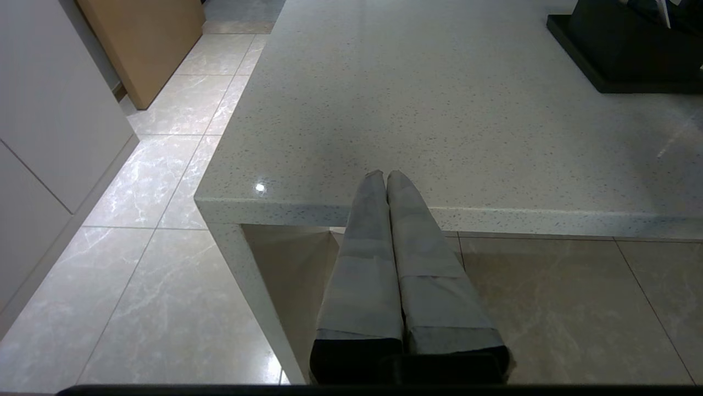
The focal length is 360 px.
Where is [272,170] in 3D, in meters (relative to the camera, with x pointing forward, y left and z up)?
(0.407, 0.089, 0.037)

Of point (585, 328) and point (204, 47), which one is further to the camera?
point (204, 47)

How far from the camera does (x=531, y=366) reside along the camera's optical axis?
1058 millimetres

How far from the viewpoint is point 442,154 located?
42.5cm

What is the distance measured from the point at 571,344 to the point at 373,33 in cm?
108.7

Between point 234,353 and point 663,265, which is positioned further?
point 663,265

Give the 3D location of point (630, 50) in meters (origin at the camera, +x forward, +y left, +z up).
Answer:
(0.474, -0.379, 0.205)

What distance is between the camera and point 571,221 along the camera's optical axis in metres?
0.377

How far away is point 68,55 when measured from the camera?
1355mm

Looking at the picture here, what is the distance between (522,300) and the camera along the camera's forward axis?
119.5 cm

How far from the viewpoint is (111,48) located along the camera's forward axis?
67.13 inches

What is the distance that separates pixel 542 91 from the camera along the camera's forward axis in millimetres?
512

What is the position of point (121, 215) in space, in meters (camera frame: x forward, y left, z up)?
(1.477, 0.949, -0.054)

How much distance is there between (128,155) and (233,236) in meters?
1.613

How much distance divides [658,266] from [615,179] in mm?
1224

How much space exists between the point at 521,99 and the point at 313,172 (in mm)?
321

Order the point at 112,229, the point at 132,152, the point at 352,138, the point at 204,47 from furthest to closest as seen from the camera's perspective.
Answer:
the point at 204,47 → the point at 132,152 → the point at 112,229 → the point at 352,138

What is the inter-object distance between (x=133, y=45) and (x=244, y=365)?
5.644 feet

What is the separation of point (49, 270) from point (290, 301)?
46.64 inches

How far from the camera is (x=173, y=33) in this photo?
224.7 centimetres

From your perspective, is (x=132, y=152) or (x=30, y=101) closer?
(x=30, y=101)

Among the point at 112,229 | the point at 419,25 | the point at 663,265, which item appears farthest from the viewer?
the point at 112,229

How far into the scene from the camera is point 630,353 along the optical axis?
107.3 cm
